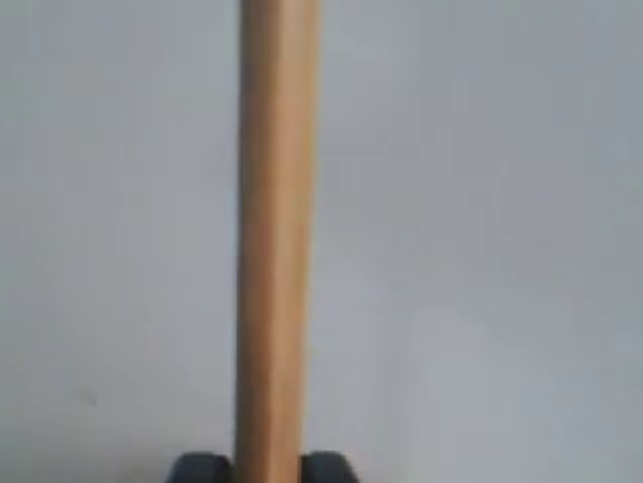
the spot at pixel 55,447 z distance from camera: 44.0 cm
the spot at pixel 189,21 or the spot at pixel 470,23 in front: the spot at pixel 470,23
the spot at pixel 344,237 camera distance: 32.4 cm
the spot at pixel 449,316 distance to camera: 31.6 cm
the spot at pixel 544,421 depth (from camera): 31.3 cm
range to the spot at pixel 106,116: 35.5 cm
